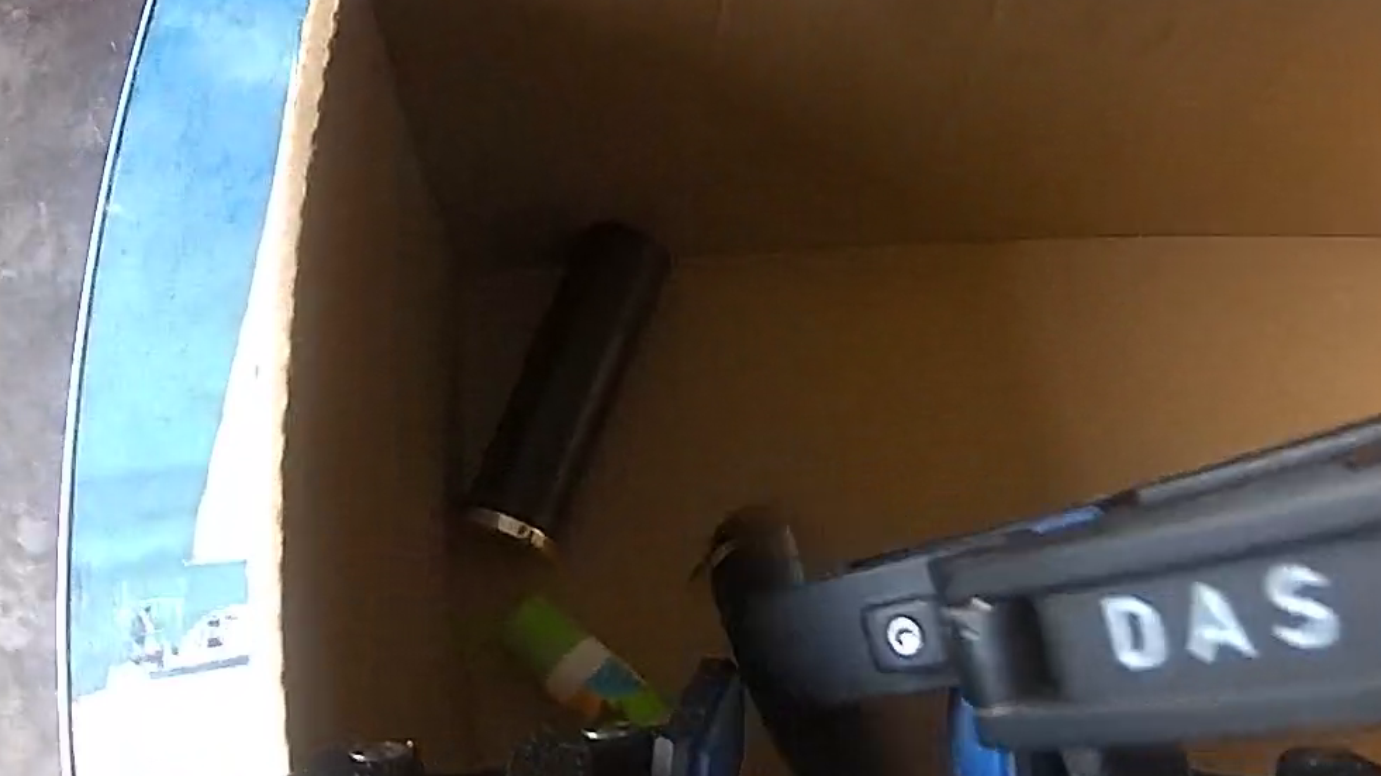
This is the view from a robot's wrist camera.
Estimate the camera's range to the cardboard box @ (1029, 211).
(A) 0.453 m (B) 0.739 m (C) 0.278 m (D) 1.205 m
C
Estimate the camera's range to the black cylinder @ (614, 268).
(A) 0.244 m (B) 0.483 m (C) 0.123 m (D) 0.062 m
A
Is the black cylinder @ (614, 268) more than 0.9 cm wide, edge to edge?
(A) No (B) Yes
B
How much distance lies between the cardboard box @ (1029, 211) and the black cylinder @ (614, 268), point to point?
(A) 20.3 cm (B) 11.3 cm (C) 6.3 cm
B
